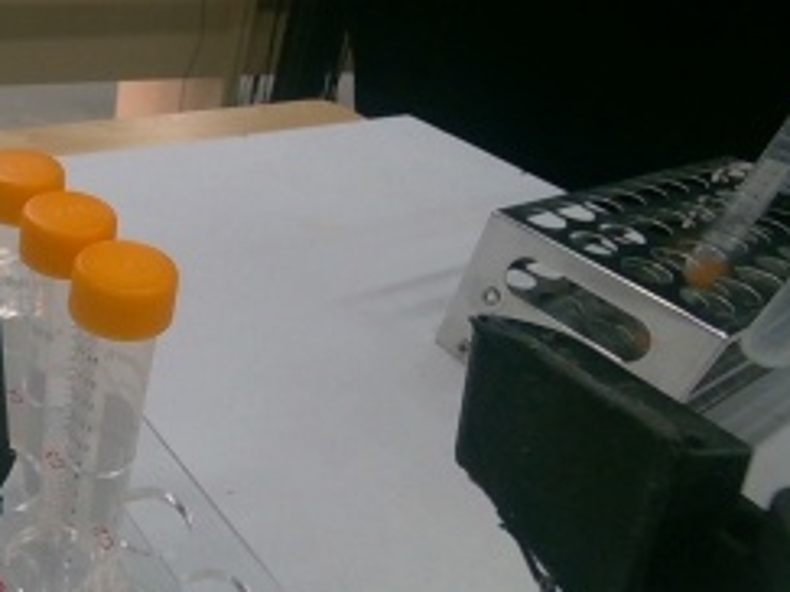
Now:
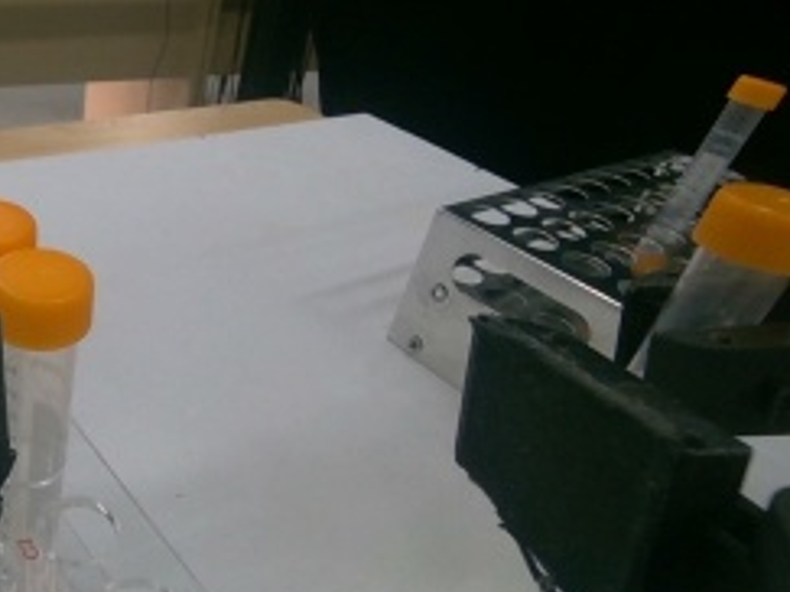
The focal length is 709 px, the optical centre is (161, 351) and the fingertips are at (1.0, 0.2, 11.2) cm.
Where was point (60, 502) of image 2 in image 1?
[127, 493]
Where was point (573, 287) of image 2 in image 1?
[634, 294]
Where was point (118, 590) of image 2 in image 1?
[191, 581]
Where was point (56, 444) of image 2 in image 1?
[127, 435]
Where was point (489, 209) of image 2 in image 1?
[544, 213]
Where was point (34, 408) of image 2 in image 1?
[106, 399]
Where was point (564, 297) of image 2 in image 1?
[623, 303]
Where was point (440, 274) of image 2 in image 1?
[493, 278]
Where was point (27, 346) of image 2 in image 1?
[113, 336]
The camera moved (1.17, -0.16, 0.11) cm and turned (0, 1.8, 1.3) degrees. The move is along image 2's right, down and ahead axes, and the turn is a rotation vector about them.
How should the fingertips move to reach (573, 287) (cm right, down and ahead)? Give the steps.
Same point in image 1: (634, 294)
Lens distortion: small
With the camera's turn undone = (634, 294) rotated by (0, -1.8, -1.3) degrees = (601, 285)
Shift in x = 601 - 573 = 28 px
Pixels from centre = 601 - 161 = 440 px
Depth = (focal length * move right - pixels from centre * move ahead) / shift = (709 * 1.17 - 440 * 0.11) / 28 = (829.53 - 48.4) / 28 = 781.13 / 28 = 27.9 cm
Right of the camera ~ 16.4 cm
Down from the camera ~ -2.5 cm
From the fingertips = (right, down, depth) - fingertips = (16.4, -2.5, 27.9) - (1.0, 0.2, 11.2) = (15.4, -2.7, 16.7) cm
Is that point where the fingertips would close? no
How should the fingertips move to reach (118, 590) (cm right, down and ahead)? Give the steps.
Same point in image 1: (191, 581)
Lens distortion: small
With the camera's turn undone = (191, 581) rotated by (0, -1.8, -1.3) degrees = (174, 580)
Shift in x = 174 - 118 = 56 px
Pixels from centre = 174 - 161 = 13 px
Depth = (focal length * move right - pixels from centre * move ahead) / shift = (709 * 1.17 - 13 * 0.11) / 56 = (829.53 - 1.43) / 56 = 828.1 / 56 = 14.8 cm
Right of the camera = (x - centre x) * depth / focal length = (118 - 161) * 14.8 / 709 = -0.9 cm
Down from the camera = (y - centre y) * depth / focal length = (590 - 351) * 14.8 / 709 = 5.0 cm
From the fingertips = (right, down, depth) - fingertips = (-0.9, 5.0, 14.8) - (1.0, 0.2, 11.2) = (-1.9, 4.8, 3.6) cm
Is that point where the fingertips would close? no
